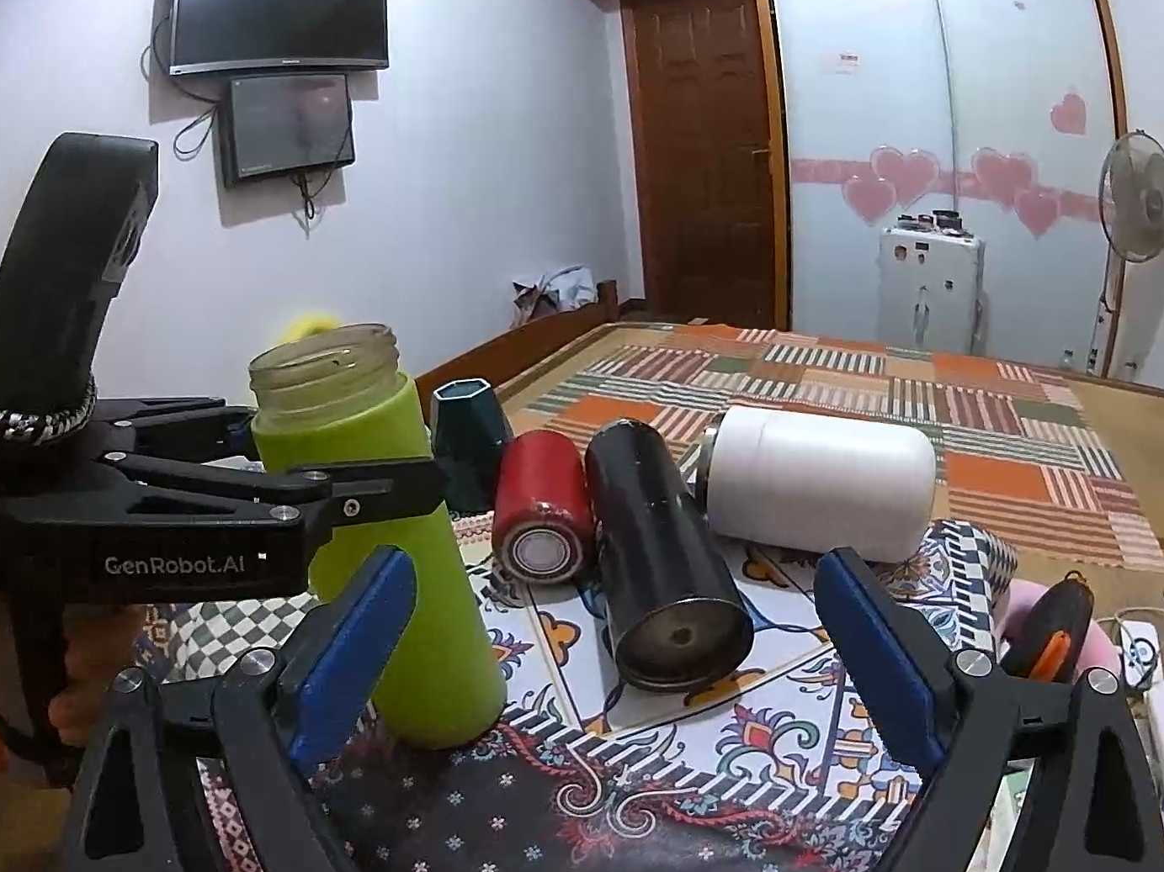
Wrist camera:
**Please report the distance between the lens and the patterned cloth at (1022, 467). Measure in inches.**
Its depth is about 25.4 inches.

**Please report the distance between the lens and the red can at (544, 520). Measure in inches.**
Its depth is about 10.9 inches.

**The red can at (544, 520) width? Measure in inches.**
About 2.1 inches.

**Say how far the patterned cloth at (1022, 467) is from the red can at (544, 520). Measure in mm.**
Somewhere around 787 millimetres.

